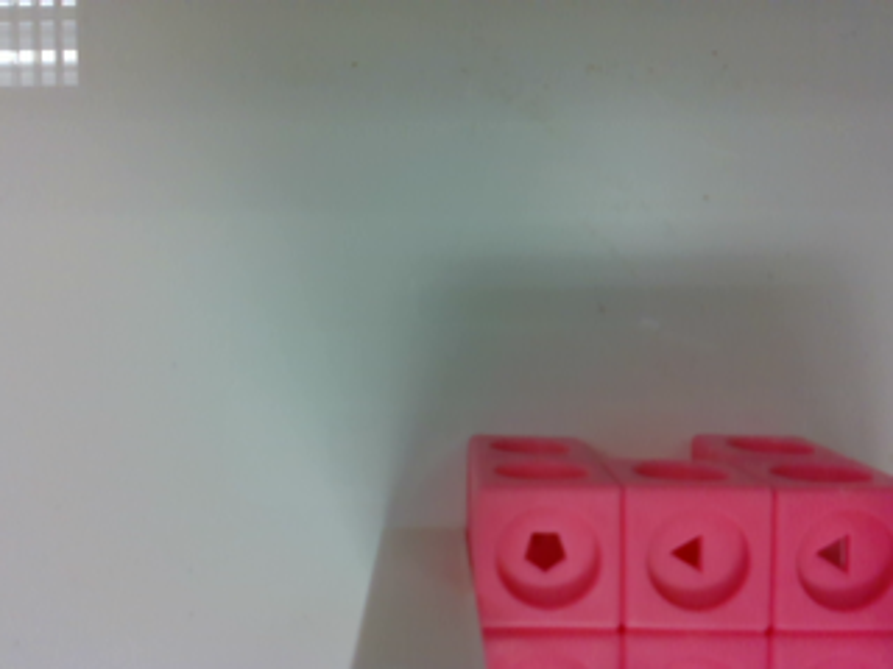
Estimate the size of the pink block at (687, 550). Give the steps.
Physical span ≈ 2.2 cm
Edge pixels: (687, 464), (687, 628)
Span in the image = 628 − 464 = 164 px
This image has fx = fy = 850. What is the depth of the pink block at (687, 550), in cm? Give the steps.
Depth = focal length × physical span / span in the image = 850 × 2.2 / 164 = 11.4 cm
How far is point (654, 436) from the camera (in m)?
0.15
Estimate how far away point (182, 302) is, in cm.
14.6
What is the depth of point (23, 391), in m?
0.15
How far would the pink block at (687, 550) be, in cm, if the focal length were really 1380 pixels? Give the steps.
Depth = focal length × physical span / span in the image = 1380 × 2.2 / 164 = 18.5 cm
